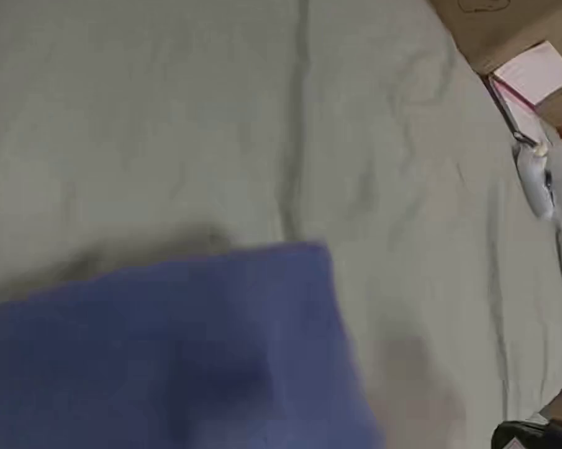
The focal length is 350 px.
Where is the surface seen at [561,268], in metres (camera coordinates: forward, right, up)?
(0.449, 0.453, -0.055)

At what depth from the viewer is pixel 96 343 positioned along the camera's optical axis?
5.94 inches

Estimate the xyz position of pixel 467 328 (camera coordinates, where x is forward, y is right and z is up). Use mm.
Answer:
(284, 170, -95)

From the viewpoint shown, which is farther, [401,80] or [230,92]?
[401,80]

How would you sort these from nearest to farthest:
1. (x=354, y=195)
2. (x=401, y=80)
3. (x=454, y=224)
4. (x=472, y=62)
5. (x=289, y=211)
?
(x=289, y=211)
(x=354, y=195)
(x=454, y=224)
(x=401, y=80)
(x=472, y=62)

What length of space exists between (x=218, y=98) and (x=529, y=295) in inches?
16.22

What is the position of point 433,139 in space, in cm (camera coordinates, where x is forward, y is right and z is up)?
(39.1, 17.2, 10.7)

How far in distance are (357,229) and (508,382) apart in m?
0.23

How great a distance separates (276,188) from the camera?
10.25 inches

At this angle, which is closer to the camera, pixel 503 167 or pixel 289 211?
pixel 289 211

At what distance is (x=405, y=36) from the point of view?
495 mm

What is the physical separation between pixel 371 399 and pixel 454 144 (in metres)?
0.34

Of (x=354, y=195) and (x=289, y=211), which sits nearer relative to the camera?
(x=289, y=211)

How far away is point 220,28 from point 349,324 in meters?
0.29

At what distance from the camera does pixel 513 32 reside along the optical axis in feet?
1.72

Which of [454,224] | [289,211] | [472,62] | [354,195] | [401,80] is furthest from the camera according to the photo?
[472,62]

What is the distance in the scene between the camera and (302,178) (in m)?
0.28

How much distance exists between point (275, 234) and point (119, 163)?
11.5 centimetres

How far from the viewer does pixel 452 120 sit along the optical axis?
441 millimetres

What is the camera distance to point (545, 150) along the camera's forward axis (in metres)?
0.52

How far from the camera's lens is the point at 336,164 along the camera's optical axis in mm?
298

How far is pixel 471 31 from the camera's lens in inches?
23.87

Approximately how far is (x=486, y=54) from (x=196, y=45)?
0.57m
